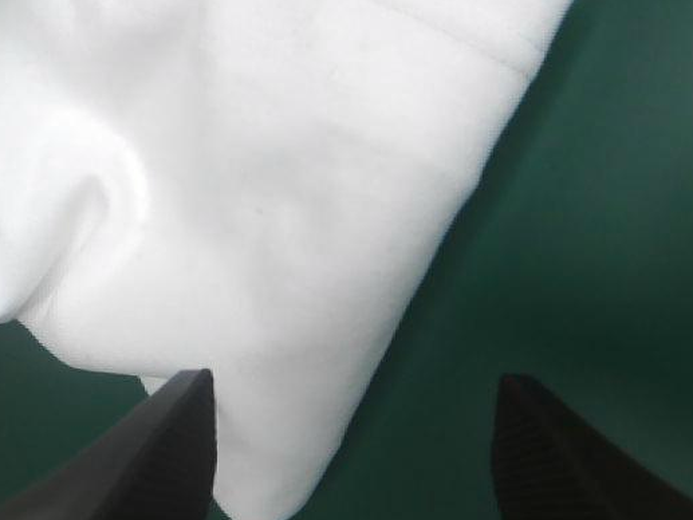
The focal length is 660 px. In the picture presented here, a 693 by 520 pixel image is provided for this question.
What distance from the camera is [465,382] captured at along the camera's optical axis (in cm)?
17.2

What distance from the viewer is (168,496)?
97 mm

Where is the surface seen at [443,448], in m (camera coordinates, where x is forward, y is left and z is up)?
(0.176, -0.025, -0.050)

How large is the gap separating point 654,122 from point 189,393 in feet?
0.37

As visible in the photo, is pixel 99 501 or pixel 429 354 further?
pixel 429 354

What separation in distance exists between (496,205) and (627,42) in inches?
1.84

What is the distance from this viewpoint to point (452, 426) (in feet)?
0.57

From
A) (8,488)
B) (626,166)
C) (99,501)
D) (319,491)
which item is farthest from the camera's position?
(8,488)

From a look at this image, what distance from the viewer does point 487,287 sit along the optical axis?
0.17 m

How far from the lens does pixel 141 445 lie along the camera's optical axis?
9.1 cm

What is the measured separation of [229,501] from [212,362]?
0.139 ft

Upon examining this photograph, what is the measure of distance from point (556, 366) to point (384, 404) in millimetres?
49

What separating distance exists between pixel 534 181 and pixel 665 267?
3.5cm

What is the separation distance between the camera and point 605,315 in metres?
0.15

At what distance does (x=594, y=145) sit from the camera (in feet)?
0.50

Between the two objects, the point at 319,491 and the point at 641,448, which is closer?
the point at 641,448

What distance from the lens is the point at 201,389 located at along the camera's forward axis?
0.11 meters

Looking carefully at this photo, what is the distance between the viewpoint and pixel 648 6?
146 millimetres

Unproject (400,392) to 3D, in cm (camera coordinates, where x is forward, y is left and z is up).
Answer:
(18.2, -1.5, -3.6)

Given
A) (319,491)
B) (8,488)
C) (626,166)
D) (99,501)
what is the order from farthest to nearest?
(8,488) → (319,491) → (626,166) → (99,501)

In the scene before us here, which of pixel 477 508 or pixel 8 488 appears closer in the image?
pixel 477 508

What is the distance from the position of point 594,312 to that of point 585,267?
11 mm

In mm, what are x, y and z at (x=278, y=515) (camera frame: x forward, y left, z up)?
(196, 20, -74)
